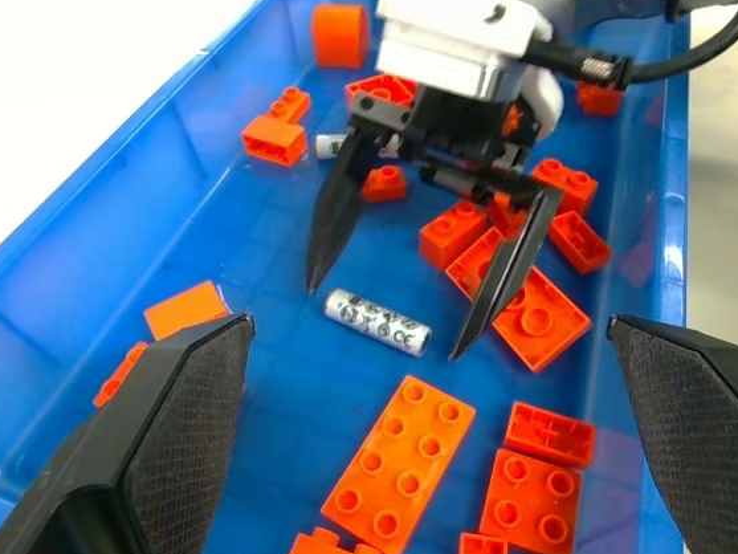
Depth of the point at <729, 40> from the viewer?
about 142 millimetres
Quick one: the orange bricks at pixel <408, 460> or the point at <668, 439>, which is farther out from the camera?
the orange bricks at pixel <408, 460>
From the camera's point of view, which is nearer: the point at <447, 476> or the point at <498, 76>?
the point at <498, 76>
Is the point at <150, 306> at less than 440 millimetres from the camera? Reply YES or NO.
YES
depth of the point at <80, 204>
about 199 millimetres
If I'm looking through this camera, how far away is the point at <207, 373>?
about 78 millimetres
